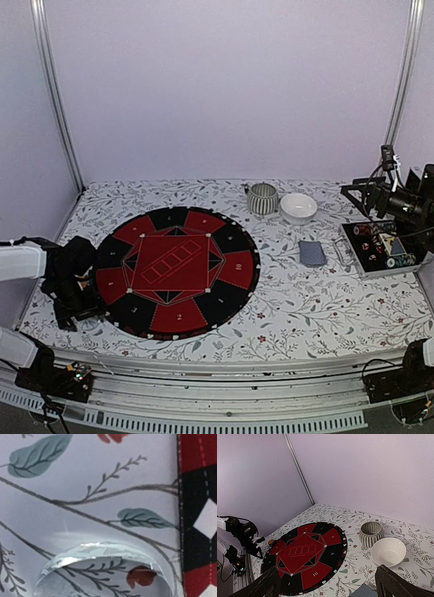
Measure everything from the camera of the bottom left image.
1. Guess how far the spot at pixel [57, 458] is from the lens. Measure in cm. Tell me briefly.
The depth is 6.5 centimeters.
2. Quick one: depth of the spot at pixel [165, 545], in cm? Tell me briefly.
That's 8.0 centimeters.
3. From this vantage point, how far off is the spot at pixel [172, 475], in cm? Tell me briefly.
I'd say 6.9 centimeters.
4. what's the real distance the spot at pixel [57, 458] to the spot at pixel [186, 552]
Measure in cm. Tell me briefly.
Straight line: 5.9 centimeters.
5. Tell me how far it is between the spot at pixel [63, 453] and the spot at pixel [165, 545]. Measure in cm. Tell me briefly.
About 5.0 centimeters.
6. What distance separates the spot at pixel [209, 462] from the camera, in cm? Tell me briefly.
The spot at pixel [209, 462] sits about 6.6 centimeters away.
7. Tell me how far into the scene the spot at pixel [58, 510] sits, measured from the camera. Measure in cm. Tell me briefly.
I'd estimate 7.3 centimeters.
